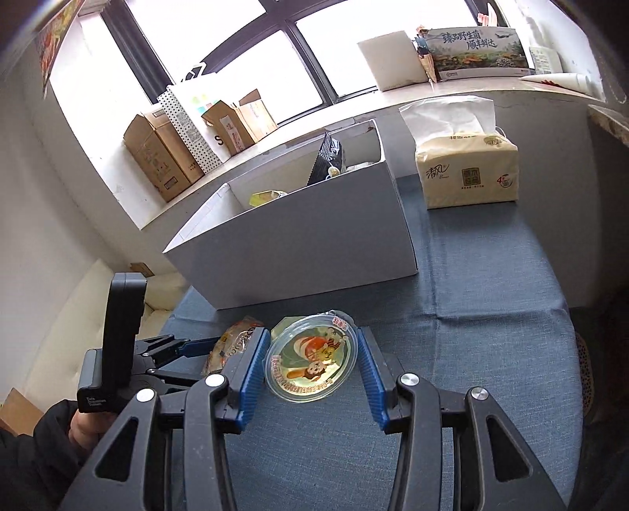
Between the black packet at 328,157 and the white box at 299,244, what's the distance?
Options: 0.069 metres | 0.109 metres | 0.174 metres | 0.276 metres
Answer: 0.109 metres
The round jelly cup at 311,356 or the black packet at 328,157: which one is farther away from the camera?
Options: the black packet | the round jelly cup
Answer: the black packet
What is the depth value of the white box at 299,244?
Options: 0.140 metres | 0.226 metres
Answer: 0.226 metres
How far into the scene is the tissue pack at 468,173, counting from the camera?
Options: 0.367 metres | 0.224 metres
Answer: 0.224 metres
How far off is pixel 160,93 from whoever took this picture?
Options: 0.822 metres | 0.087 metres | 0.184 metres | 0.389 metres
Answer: 0.822 metres
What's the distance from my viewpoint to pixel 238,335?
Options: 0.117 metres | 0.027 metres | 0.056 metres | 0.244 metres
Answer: 0.244 metres
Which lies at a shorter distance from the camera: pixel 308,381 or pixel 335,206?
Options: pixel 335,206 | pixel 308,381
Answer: pixel 308,381
